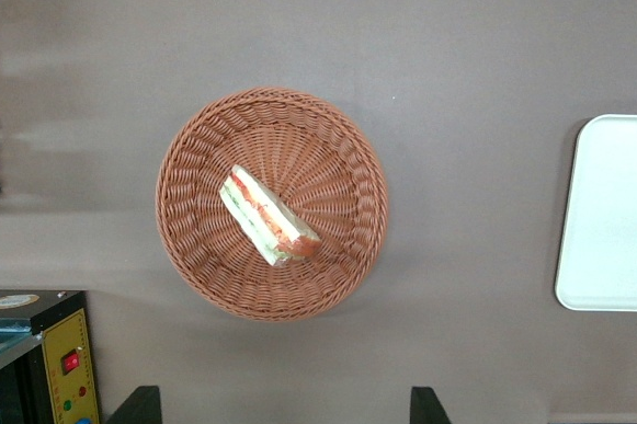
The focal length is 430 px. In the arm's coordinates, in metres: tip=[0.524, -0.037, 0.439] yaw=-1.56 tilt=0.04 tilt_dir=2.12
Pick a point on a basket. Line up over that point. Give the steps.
Basket: at (292, 139)
Going straight down, the gripper lands at: (320, 243)
Error right in the image ≈ -0.037 m
Error up in the image ≈ 0.130 m
Image right, in the arm's axes = (cos(yaw), sin(yaw)) = (cos(-1.56), sin(-1.56)) = (0.011, -1.000)
Image up, in the arm's axes = (-sin(yaw), cos(yaw)) = (1.000, 0.011)
Move = error right × image right + error up × image up = -0.037 × (0.011, -1.000) + 0.130 × (1.000, 0.011) = (0.130, 0.038) m
Goal = tip + move = (0.524, -0.037) + (0.130, 0.038) = (0.654, 0.001) m
Distance to move = √(0.130² + 0.038²) = 0.135 m
Lined up to begin with (within 0.02 m)? 0.135 ≥ 0.02, so no
